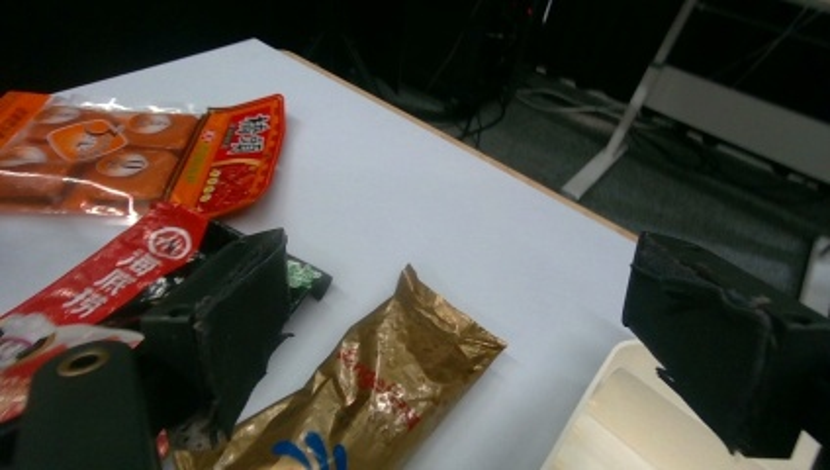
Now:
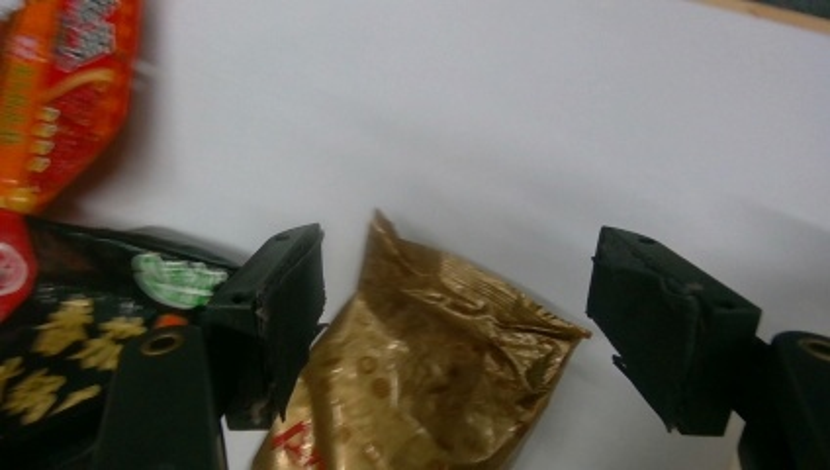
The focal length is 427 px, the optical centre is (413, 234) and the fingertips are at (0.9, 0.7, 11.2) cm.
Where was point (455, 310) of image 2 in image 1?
[438, 323]
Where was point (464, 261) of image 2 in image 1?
[447, 303]
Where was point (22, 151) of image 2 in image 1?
[195, 187]
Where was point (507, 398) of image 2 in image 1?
[460, 366]
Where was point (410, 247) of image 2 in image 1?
[421, 288]
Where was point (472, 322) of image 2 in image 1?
[446, 331]
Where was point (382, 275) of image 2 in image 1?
[405, 296]
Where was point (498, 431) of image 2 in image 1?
[452, 379]
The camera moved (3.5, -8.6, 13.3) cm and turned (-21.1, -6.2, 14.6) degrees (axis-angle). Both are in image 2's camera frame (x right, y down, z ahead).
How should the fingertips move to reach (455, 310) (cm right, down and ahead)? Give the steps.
Match in image 1: (438, 323)
Lens distortion: small
With the camera's turn undone = (438, 323) rotated by (21.1, 6.2, -14.6) degrees = (486, 150)
Shift in y = 150 - 310 = -160 px
Pixels from centre = 150 - 234 = -84 px
Depth = (focal length · move down - pixels from centre · move ahead) / shift = (427 · (-8.6) - (-84) · 13.3) / (-160) = (-3672.2 - (-1117.2)) / (-160) = -2555 / (-160) = 16.0 cm
Right of the camera = (x - centre x) · depth / focal length = (455 - 413) · 16.0 / 427 = 1.6 cm
Down from the camera = (y - centre y) · depth / focal length = (310 - 234) · 16.0 / 427 = 2.8 cm
From the fingertips = (right, down, depth) - fingertips = (1.6, 2.8, 16.0) - (0.9, 0.7, 11.2) = (0.7, 2.1, 4.8) cm
Would closing now pinch that exact spot? no
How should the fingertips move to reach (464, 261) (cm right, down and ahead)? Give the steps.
Match in image 1: (447, 303)
Lens distortion: small
With the camera's turn undone = (447, 303) rotated by (21.1, 6.2, -14.6) degrees = (491, 128)
Shift in y = 128 - 261 = -133 px
Pixels from centre = 128 - 234 = -106 px
Depth = (focal length · move down - pixels from centre · move ahead) / shift = (427 · (-8.6) - (-106) · 13.3) / (-133) = (-3672.2 - (-1409.8)) / (-133) = -2262.4 / (-133) = 17.0 cm
Right of the camera = (x - centre x) · depth / focal length = (464 - 413) · 17.0 / 427 = 2.0 cm
Down from the camera = (y - centre y) · depth / focal length = (261 - 234) · 17.0 / 427 = 1.1 cm
From the fingertips = (right, down, depth) - fingertips = (2.0, 1.1, 17.0) - (0.9, 0.7, 11.2) = (1.1, 0.4, 5.8) cm
Would closing now pinch that exact spot? no
